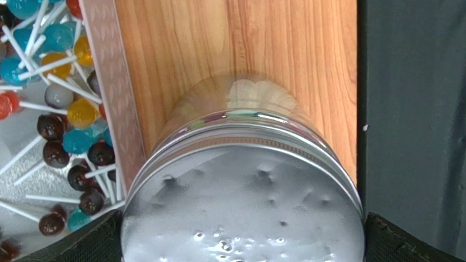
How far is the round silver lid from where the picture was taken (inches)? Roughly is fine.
5 inches

